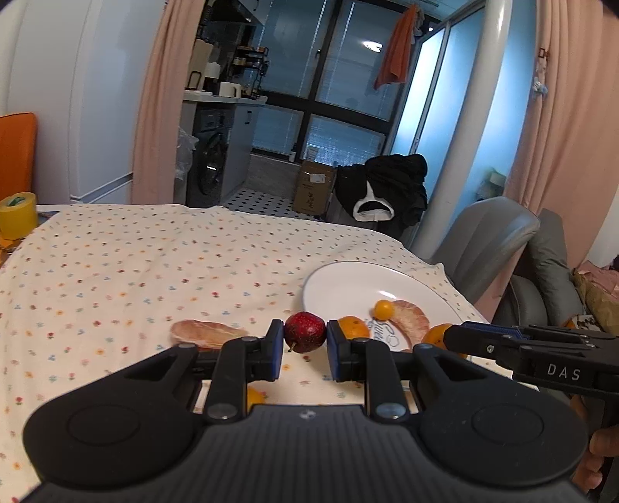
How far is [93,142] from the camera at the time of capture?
693 mm

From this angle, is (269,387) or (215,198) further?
(215,198)

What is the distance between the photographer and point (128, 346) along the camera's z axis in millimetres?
218

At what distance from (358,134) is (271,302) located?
265.2cm

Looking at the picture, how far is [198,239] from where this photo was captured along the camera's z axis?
404 mm

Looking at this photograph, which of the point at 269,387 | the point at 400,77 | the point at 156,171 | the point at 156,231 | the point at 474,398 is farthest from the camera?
the point at 400,77

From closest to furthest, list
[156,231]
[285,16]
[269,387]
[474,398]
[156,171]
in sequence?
[474,398]
[269,387]
[156,231]
[156,171]
[285,16]

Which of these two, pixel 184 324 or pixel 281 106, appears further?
pixel 281 106

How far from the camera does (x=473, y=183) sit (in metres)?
1.169

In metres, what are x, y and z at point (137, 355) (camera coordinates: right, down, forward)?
(-0.150, 0.086, 0.215)

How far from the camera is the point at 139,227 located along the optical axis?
0.396m

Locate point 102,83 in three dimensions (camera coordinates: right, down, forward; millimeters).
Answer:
(-653, -561, 614)

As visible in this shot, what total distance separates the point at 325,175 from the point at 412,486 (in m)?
2.555

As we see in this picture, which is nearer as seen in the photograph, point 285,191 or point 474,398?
point 474,398

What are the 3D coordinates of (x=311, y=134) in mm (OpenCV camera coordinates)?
(49, -1223, 2645)

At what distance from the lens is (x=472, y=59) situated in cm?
103.9

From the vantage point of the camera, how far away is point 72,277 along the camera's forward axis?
26.0 centimetres

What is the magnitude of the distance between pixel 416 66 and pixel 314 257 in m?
2.433

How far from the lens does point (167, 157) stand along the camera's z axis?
111.5 centimetres

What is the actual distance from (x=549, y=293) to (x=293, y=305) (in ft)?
4.440

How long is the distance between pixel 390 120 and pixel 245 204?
1569 mm

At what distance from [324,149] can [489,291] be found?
2106 millimetres

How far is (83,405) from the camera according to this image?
0.048 m
